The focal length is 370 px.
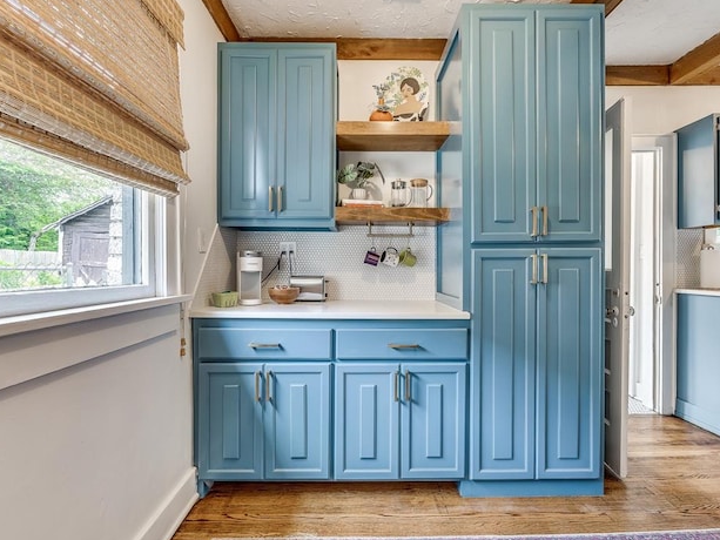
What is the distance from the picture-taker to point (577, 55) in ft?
5.71

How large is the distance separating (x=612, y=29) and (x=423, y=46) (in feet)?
3.82

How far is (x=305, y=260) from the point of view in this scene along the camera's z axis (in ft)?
7.87

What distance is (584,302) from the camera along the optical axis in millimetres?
1729

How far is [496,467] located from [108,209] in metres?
1.94

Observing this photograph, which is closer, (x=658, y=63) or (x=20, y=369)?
(x=20, y=369)

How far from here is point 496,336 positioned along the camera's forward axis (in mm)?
1726

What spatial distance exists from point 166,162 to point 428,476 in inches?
68.6

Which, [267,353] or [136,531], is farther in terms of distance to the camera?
[267,353]

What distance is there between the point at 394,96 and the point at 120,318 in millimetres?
1876

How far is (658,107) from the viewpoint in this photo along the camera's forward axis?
8.98ft

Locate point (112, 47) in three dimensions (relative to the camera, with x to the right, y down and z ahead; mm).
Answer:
(-715, -642, 1082)

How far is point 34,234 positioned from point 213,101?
126cm

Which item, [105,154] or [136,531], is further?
[136,531]

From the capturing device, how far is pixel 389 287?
7.88 ft

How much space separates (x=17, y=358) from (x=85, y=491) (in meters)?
0.50

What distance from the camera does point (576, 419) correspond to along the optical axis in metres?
1.73

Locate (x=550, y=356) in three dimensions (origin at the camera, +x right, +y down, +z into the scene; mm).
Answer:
(888, 403, 1725)

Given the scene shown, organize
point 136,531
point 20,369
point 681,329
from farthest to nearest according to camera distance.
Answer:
point 681,329 → point 136,531 → point 20,369

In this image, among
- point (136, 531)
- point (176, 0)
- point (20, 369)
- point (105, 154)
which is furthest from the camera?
point (176, 0)

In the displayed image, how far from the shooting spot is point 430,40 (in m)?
2.37

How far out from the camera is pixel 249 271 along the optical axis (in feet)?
6.71

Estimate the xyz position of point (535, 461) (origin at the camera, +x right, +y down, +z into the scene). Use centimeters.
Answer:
(82, 90, 172)
